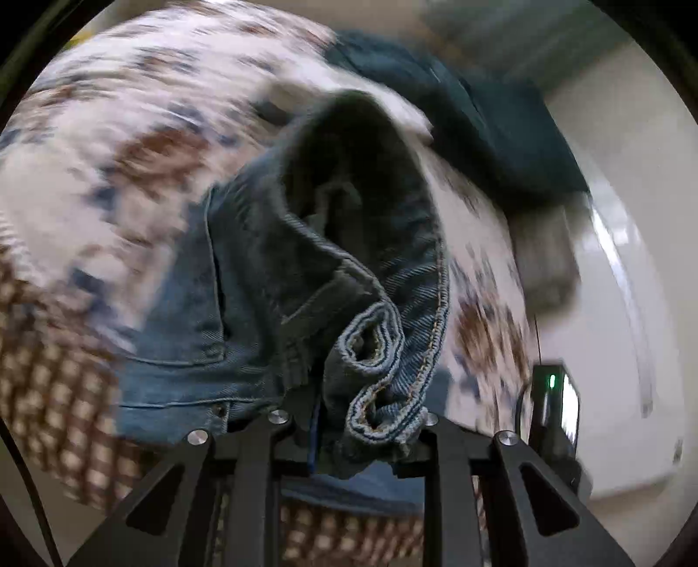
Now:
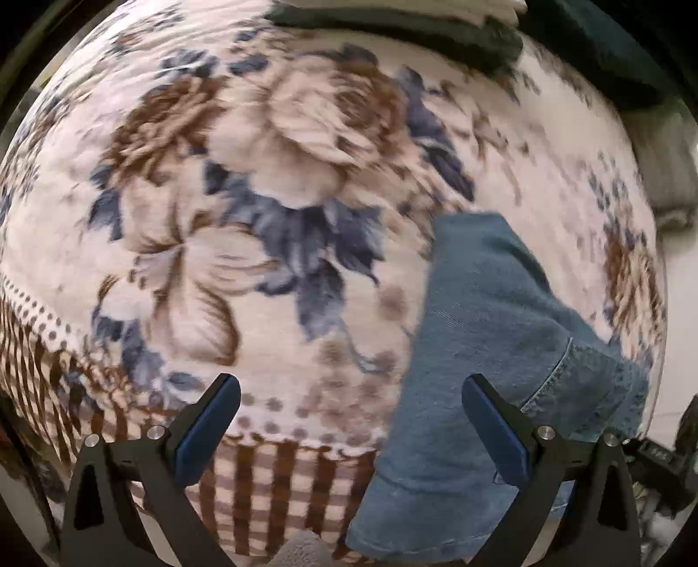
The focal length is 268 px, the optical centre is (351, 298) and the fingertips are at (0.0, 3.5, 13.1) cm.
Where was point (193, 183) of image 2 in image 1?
[173, 208]
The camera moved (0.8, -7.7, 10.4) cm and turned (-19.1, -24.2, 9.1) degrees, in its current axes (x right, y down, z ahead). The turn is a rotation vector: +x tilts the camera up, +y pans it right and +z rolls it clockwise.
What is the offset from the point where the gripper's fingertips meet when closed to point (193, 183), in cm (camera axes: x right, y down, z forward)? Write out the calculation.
In image 1: (173, 208)
Lens distortion: too large to triangulate
Depth by eye ≈ 17.1 cm
Right of the camera ≈ -12.5 cm
Down from the camera ≈ -9.1 cm
Offset = (right, down, depth) - fingertips = (-12.5, -9.1, 17.1) - (0.0, 3.5, 13.1) = (-12.5, -12.6, 4.0) cm
If I closed now, would that point be between the fingertips? no
